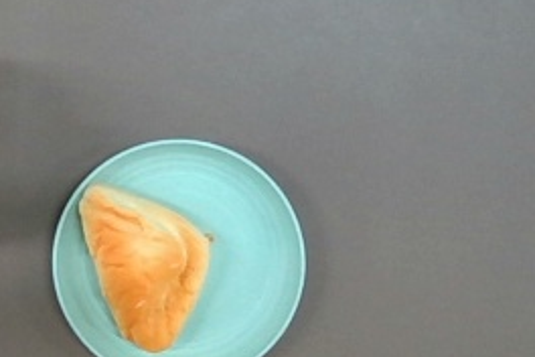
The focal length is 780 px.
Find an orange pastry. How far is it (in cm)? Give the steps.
Position in the image: (148, 252)
Edge pixels: (87, 243), (197, 299)
Apparent span = √((197 - 87)² + (299 - 243)²) = 123 px
Physical span ≈ 9.7 cm
Depth = focal length × physical span / apparent span = 780 × 9.7 / 123 = 61.5 cm
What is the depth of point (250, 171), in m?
0.61
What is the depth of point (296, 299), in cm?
62.0
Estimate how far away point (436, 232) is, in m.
0.63
